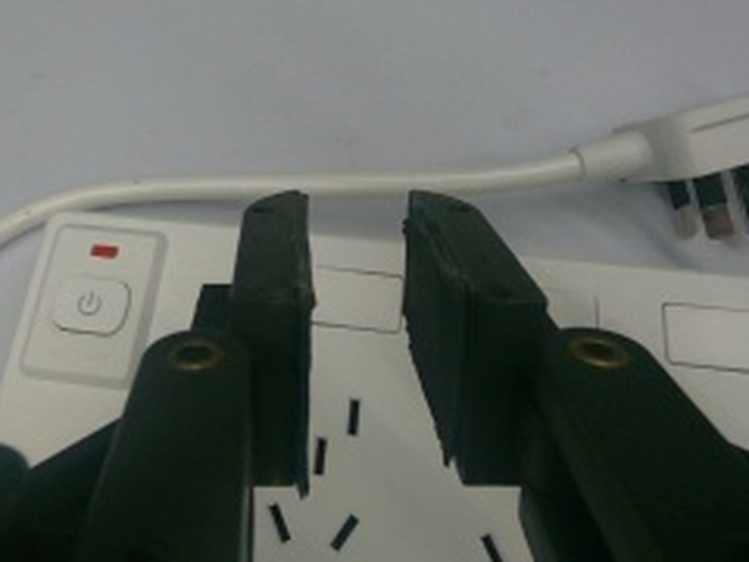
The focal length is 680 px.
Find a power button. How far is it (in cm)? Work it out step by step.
Location: (92, 301)
Edges: (54, 301), (125, 310)
Span in the image = √((125 − 54)² + (310 − 301)²) = 72 px
Real span ≈ 1.8 cm
Depth = focal length × real span / span in the image = 680 × 1.8 / 72 = 17.0 cm
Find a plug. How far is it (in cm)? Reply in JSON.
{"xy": [706, 142], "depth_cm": 15.8}
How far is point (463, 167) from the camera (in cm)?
19.9
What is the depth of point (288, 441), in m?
0.08
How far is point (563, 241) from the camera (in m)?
0.19
